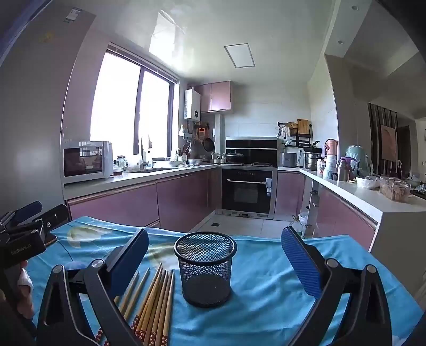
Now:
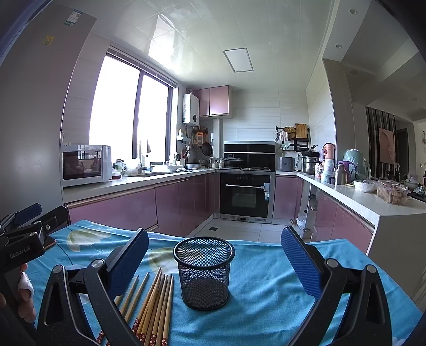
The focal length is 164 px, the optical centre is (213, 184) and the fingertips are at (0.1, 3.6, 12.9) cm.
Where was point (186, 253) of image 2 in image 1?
[187, 249]
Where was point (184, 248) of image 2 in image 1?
[185, 244]
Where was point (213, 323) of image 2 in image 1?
[214, 320]
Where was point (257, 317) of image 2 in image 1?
[259, 314]
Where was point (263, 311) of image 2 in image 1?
[265, 308]
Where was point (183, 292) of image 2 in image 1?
[184, 288]
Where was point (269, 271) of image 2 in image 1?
[271, 266]
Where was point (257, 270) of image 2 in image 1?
[259, 266]
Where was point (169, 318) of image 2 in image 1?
[169, 315]
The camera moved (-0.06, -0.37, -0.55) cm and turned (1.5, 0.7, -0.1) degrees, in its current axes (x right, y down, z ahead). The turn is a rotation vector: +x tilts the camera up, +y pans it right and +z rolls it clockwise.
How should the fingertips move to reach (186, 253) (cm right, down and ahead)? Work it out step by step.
Match in image 1: (187, 249)
Lens distortion: small
Without the rotation = (187, 249) rotated by (-1.5, -0.7, 0.1) degrees = (185, 254)
Parallax in x = 185 - 186 = -1 px, too small to triangulate
Depth by eye ~ 24.1 cm
Right of the camera ~ -4.3 cm
Down from the camera ~ 11.1 cm
From the fingertips = (right, down, depth) - fingertips = (-4.3, 11.1, 24.1) - (0.1, 3.6, 12.9) = (-4.4, 7.5, 11.2) cm
Between the fingers? no
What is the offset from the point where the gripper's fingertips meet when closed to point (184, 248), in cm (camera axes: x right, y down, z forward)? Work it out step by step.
Match in image 1: (185, 244)
Lens distortion: small
Without the rotation = (185, 244) rotated by (-1.5, -0.7, 0.1) degrees = (183, 249)
Parallax in x = 183 - 184 = -1 px, too small to triangulate
Depth by eye ~ 24.4 cm
Right of the camera ~ -4.6 cm
Down from the camera ~ 10.3 cm
From the fingertips = (right, down, depth) - fingertips = (-4.6, 10.3, 24.4) - (0.1, 3.6, 12.9) = (-4.7, 6.7, 11.5) cm
Between the fingers? no
